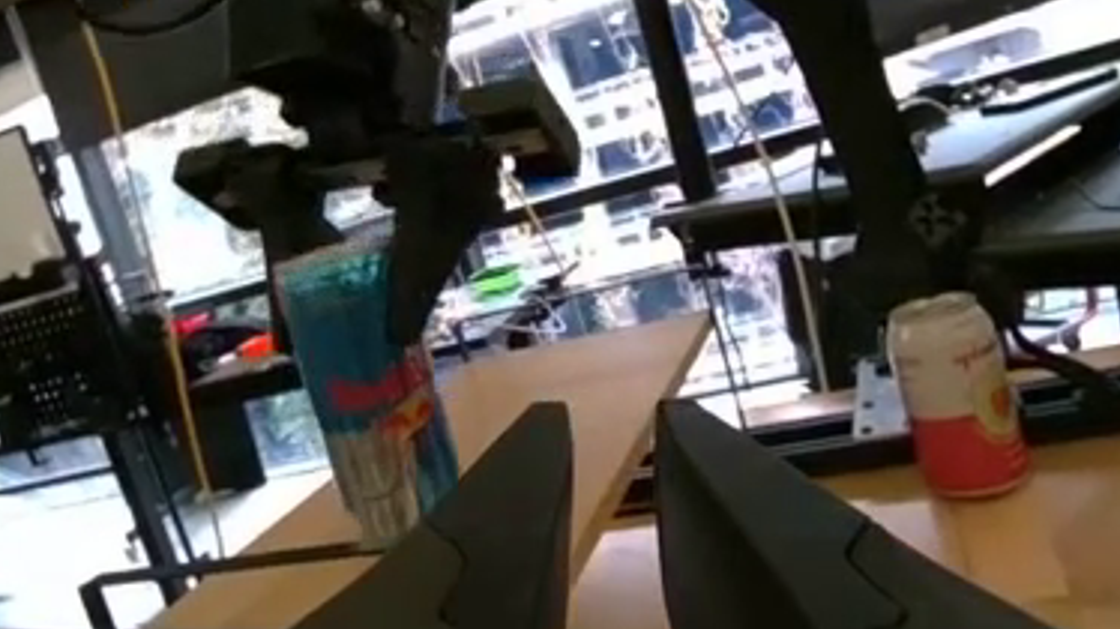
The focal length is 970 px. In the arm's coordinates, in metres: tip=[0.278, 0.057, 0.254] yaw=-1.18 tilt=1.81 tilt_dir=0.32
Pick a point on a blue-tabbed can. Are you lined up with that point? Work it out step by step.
Blue-tabbed can: at (369, 378)
Going straight down, the gripper lands: below the image
Gap right in the image ≈ -0.079 m
Gap up in the image ≈ 0.268 m
Image right, in the arm's axes = (cos(yaw), sin(yaw)) = (cos(-1.18), sin(-1.18)) = (0.381, -0.925)
Image up, in the arm's axes = (-sin(yaw), cos(yaw)) = (0.925, 0.381)
Move = gap right × image right + gap up × image up = -0.079 × (0.381, -0.925) + 0.268 × (0.925, 0.381) = (0.218, 0.175) m
New position = tip + move = (0.278, 0.057) + (0.218, 0.175) = (0.496, 0.232) m
Length of the move = √(0.218² + 0.175²) = 0.280 m
Lined up (within 0.02 m)? 0.280 ≥ 0.02, so no
